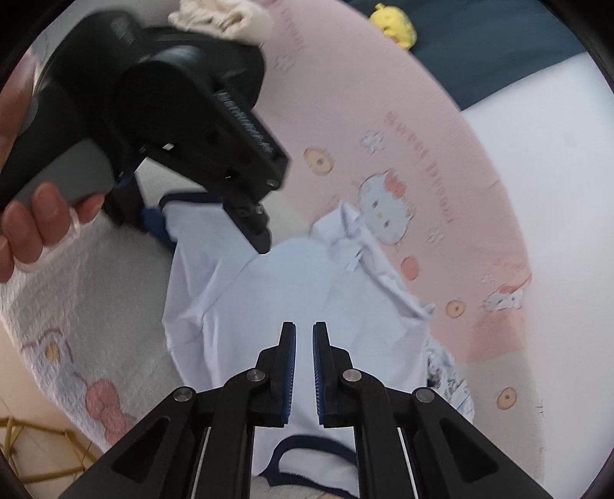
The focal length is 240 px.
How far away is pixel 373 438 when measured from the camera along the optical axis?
0.05 meters

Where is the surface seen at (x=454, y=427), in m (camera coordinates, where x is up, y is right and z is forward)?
(-0.048, 0.044, 0.046)

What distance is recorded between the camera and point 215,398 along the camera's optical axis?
0.06m

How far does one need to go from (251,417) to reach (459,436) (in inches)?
2.48

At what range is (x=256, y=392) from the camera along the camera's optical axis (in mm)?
68

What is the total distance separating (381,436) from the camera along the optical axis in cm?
4.7

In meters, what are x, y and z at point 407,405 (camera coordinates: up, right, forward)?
(-0.046, 0.033, 0.061)

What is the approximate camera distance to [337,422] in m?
0.06

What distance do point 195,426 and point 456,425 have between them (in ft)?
0.26

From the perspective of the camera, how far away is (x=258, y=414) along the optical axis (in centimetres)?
6.1

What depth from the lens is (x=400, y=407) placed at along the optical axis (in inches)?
2.42

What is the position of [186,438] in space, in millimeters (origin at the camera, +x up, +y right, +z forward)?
(-49, -33, 46)

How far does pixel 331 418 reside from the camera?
0.06 metres

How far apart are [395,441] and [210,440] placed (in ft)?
0.15

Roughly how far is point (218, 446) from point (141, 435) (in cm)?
2.7

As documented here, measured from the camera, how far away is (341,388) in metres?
0.07
